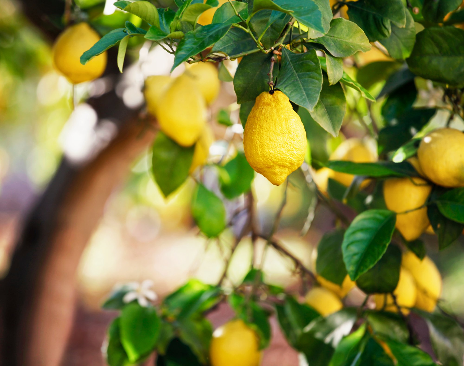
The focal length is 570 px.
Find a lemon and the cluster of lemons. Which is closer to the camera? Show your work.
Lemon: pixel (273, 137), depth ≈ 51.7 cm
Cluster of lemons: pixel (184, 107), depth ≈ 75.6 cm
Compare the depths: 51.7 < 75.6
Closer: lemon
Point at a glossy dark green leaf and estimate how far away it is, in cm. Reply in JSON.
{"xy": [374, 168], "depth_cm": 65.1}
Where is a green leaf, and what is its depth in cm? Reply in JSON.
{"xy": [367, 240], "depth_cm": 62.6}
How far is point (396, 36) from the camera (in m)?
0.634
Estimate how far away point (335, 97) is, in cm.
54.1
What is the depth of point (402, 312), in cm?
73.5
